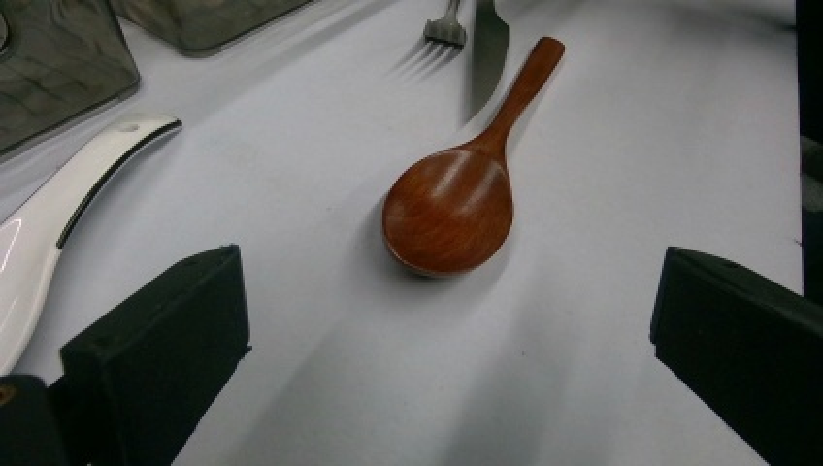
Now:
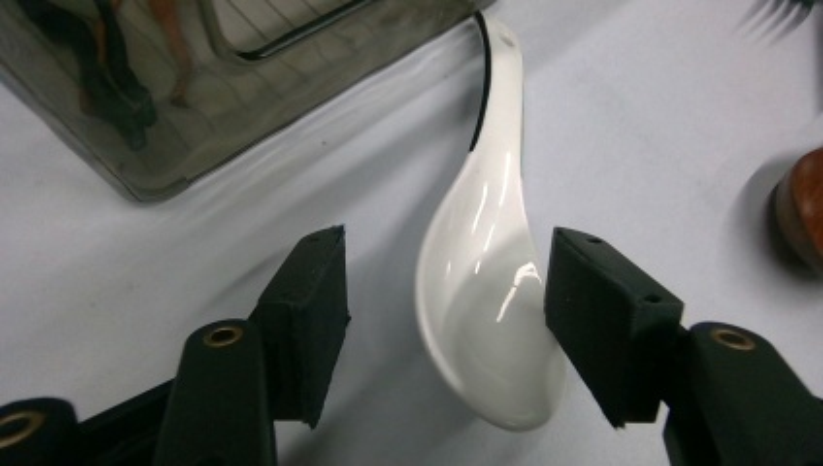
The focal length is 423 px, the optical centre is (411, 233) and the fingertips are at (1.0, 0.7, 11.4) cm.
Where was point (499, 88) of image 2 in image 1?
[70, 169]
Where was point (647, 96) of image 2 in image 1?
[285, 143]
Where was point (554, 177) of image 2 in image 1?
[161, 236]
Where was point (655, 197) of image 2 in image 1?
[276, 231]
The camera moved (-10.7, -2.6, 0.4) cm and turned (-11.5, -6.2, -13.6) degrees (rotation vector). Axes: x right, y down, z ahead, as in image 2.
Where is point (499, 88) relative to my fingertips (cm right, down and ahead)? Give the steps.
Match in image 1: (70, 169)
Lens distortion: small
Without the rotation = (70, 169) rotated by (11.5, 6.2, 13.6) degrees = (153, 13)
Disparity in x = 153 - 499 = -346 px
Pixels from centre = 153 - 411 = -258 px
Depth = (focal length · move right - pixels from centre · move ahead) / disparity = (423 · (-10.7) - (-258) · 0.4) / (-346) = (-4526.1 - (-103.2)) / (-346) = -4422.9 / (-346) = 12.8 cm
Right of the camera = (x - centre x) · depth / focal length = (499 - 411) · 12.8 / 423 = 2.7 cm
Down from the camera = (y - centre y) · depth / focal length = (88 - 233) · 12.8 / 423 = -4.4 cm
Offset = (right, down, depth) - fingertips = (2.7, -4.4, 12.8) - (1.0, 0.7, 11.4) = (1.7, -5.1, 1.4) cm
Would closing now pinch that exact spot? no
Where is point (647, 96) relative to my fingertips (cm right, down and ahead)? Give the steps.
Match in image 1: (285, 143)
Lens distortion: small
Without the rotation = (285, 143) rotated by (11.5, 6.2, 13.6) degrees = (362, 29)
Disparity in x = 362 - 647 = -285 px
Pixels from centre = 362 - 411 = -49 px
Depth = (focal length · move right - pixels from centre · move ahead) / disparity = (423 · (-10.7) - (-49) · 0.4) / (-285) = (-4526.1 - (-19.6)) / (-285) = -4506.5 / (-285) = 15.8 cm
Right of the camera = (x - centre x) · depth / focal length = (647 - 411) · 15.8 / 423 = 8.8 cm
Down from the camera = (y - centre y) · depth / focal length = (96 - 233) · 15.8 / 423 = -5.1 cm
Offset = (right, down, depth) - fingertips = (8.8, -5.1, 15.8) - (1.0, 0.7, 11.4) = (7.8, -5.8, 4.4) cm
Would closing now pinch that exact spot? no
